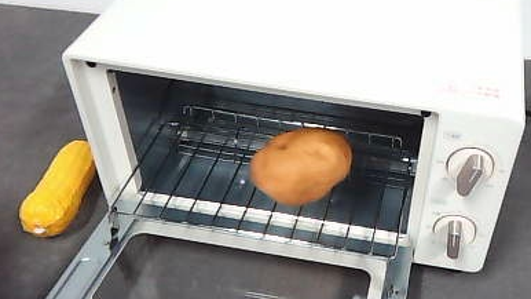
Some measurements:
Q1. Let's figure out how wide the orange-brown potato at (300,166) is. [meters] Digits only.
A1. 0.063

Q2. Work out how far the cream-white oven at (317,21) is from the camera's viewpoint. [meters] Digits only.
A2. 0.535

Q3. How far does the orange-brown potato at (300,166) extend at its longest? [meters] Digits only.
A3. 0.088

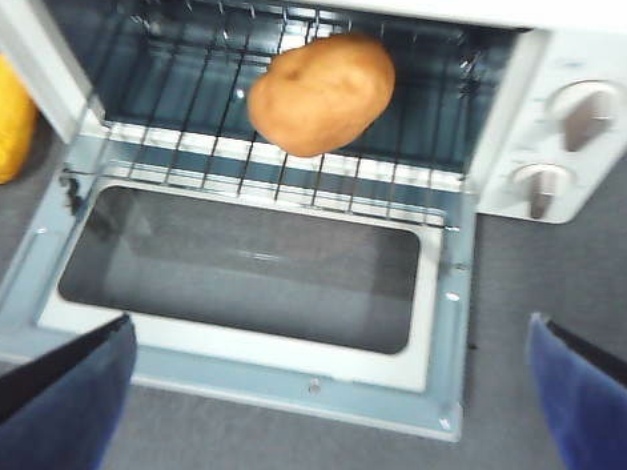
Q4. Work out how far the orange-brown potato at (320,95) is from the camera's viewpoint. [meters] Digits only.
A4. 0.332

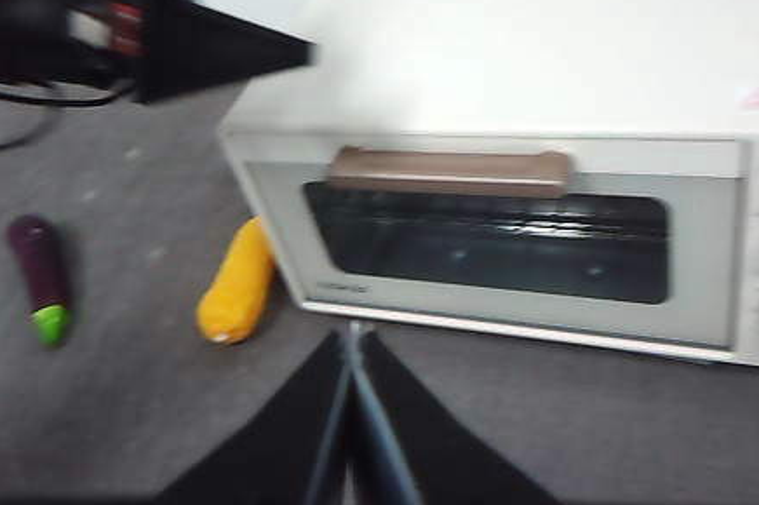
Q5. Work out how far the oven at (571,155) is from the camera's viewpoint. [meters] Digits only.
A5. 0.407

